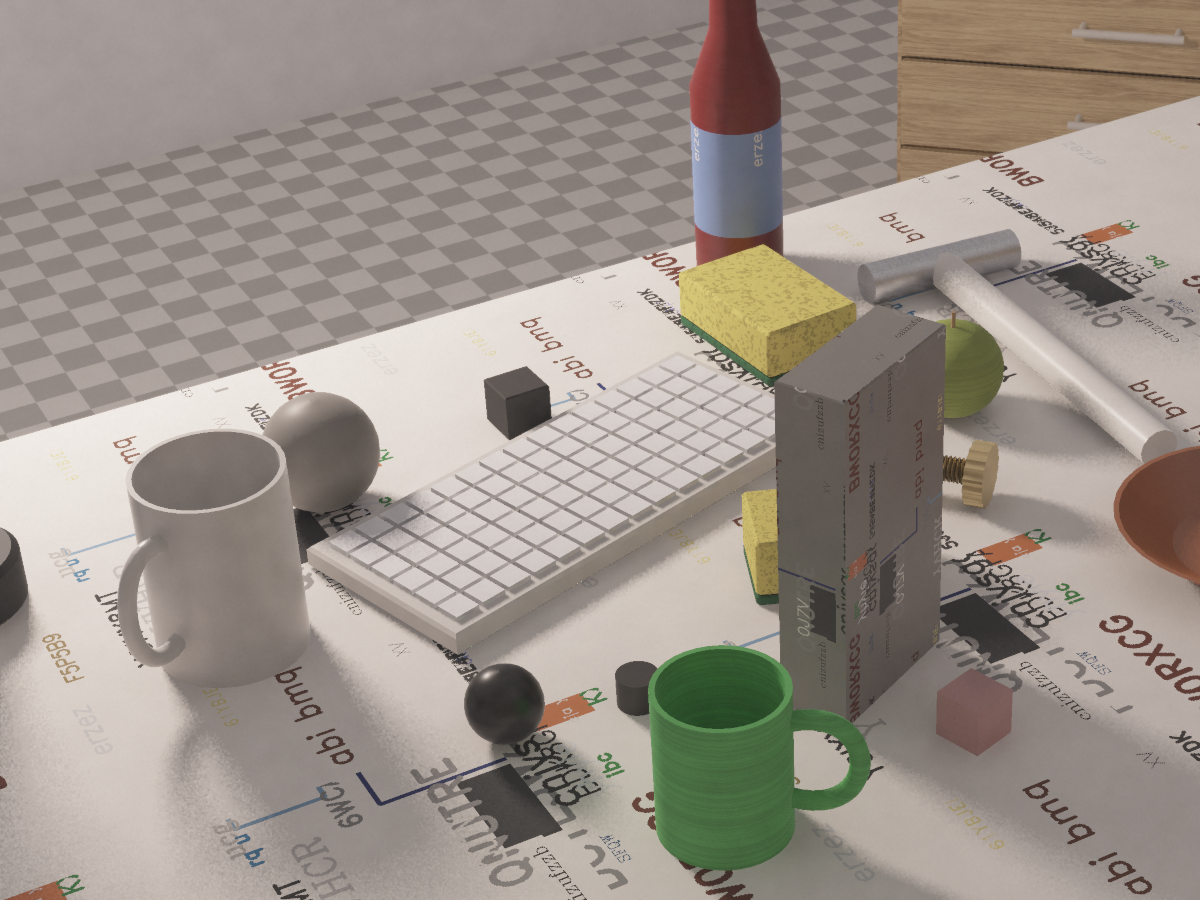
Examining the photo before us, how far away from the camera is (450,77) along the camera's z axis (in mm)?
4006

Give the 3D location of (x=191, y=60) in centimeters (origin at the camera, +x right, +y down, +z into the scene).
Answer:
(-63.3, -60.3, 378.7)

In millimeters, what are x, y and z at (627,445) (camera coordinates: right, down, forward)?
(16, -3, 1460)

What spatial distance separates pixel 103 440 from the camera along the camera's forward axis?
1533 mm

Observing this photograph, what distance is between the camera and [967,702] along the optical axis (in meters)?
1.215

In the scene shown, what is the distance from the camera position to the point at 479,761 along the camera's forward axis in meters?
1.240

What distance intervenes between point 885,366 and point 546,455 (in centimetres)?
33.3

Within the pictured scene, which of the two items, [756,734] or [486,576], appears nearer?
[756,734]

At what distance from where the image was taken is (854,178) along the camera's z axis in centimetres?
362.1

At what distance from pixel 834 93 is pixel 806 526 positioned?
9.101 feet

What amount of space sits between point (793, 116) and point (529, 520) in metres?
2.514

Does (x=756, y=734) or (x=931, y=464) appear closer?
(x=756, y=734)

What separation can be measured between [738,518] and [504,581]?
15.4 centimetres

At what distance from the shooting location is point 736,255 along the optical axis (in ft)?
5.301

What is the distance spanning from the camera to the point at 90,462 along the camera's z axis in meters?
1.511

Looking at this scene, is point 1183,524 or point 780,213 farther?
point 780,213

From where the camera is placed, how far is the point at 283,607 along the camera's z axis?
1300 millimetres
